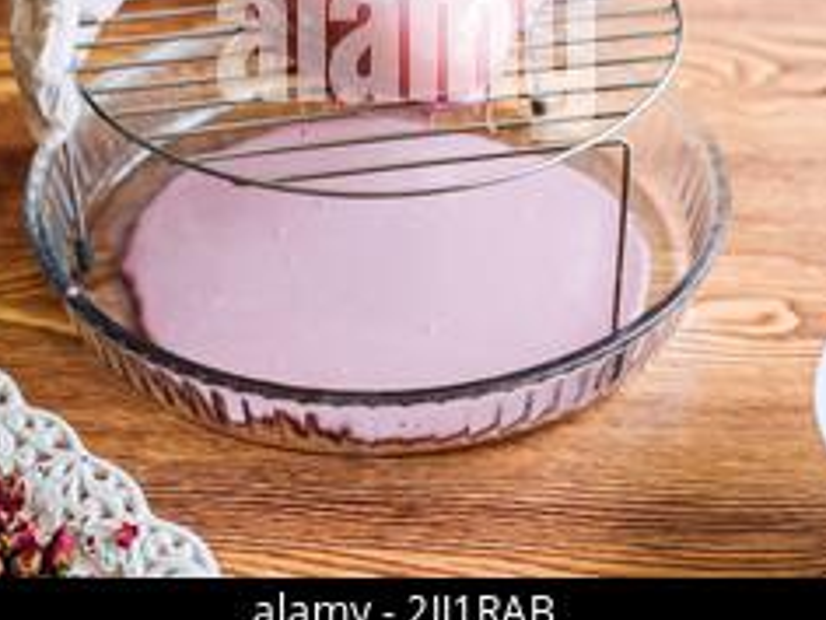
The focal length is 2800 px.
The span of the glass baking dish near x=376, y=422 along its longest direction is 10.8 inches.
